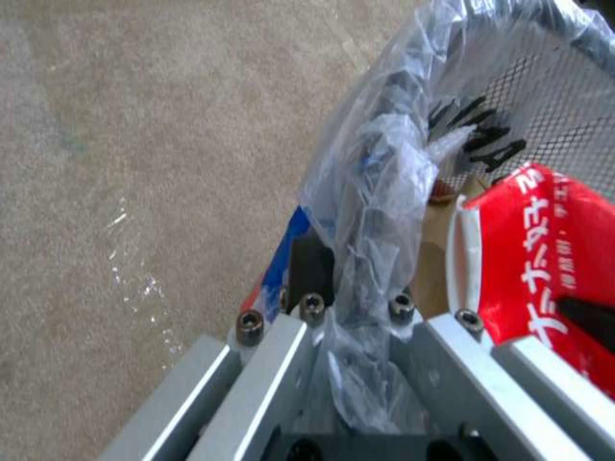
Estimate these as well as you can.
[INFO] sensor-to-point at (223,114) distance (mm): 542
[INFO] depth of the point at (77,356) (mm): 343
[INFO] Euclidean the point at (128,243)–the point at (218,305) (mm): 131
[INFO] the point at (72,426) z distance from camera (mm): 319
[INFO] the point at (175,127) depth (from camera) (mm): 500
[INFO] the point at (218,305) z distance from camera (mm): 414
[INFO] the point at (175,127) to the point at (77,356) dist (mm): 279
